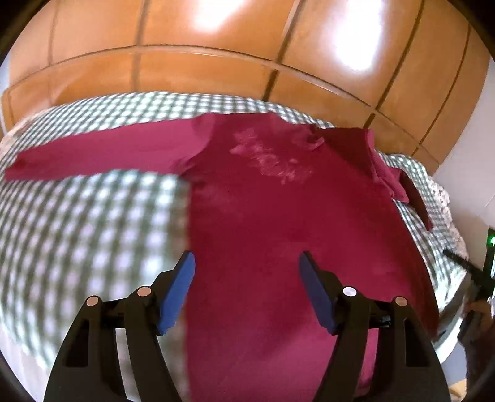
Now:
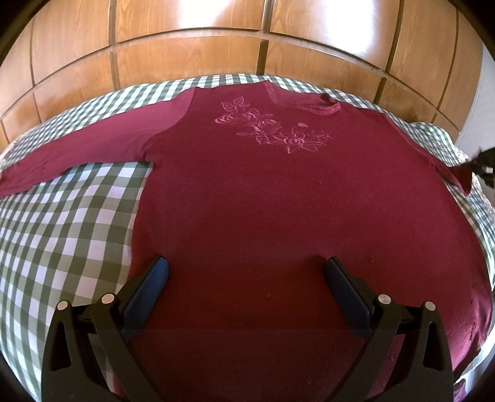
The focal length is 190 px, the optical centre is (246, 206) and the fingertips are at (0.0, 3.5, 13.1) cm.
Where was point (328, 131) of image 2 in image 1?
[312, 166]
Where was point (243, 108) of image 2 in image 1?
[251, 140]
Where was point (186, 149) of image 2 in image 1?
[211, 175]
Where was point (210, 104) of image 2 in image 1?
[226, 133]
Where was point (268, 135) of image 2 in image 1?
[268, 168]
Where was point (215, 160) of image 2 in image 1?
[231, 186]
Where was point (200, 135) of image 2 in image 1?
[221, 164]
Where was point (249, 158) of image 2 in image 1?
[253, 187]
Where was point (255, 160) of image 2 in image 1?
[256, 189]
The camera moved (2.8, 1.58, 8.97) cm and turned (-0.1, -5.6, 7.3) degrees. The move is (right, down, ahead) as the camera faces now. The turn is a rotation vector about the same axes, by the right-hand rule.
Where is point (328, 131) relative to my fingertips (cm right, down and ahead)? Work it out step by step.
Match in image 1: (312, 166)
Lens distortion: too large to triangulate
Estimated depth ≈ 20.3 cm
Right of the camera ≈ 10.0 cm
Down from the camera ≈ -9.2 cm
Offset = (right, down, depth) − fingertips = (10.0, -9.2, 20.3) − (0.0, 3.5, 13.1) = (10.0, -12.7, 7.2) cm
If I closed now, would that point be between the fingertips? no
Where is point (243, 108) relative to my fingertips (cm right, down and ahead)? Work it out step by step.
Match in image 1: (251, 140)
Lens distortion: too large to triangulate
Estimated depth ≈ 21.6 cm
Right of the camera ≈ -0.4 cm
Down from the camera ≈ -12.4 cm
Offset = (right, down, depth) − fingertips = (-0.4, -12.4, 21.6) − (0.0, 3.5, 13.1) = (-0.4, -15.9, 8.5) cm
If I closed now, would that point be between the fingertips? no
